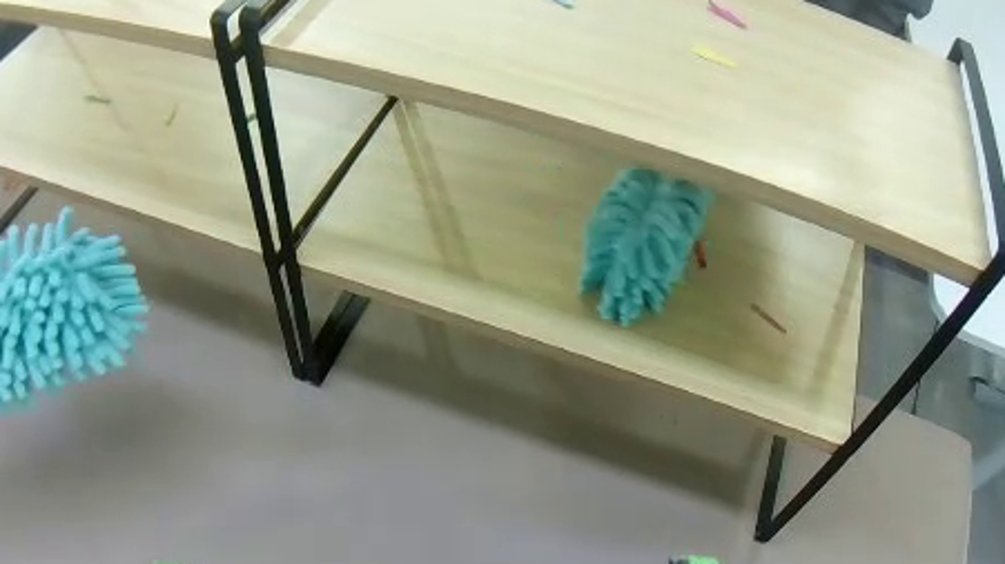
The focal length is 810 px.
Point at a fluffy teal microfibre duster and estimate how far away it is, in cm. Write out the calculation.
Pixel: (651, 215)
Edge pixels: (589, 227), (685, 265)
Span in the image = sqrt((685 - 589)^2 + (265 - 227)^2) = 103 px
True span ≈ 6.7 cm
Distance = focal length * true span / span in the image = 810 * 6.7 / 103 = 52.7 cm
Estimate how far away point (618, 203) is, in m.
0.507
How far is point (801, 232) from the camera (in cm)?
56.3
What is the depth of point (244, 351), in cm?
69.9
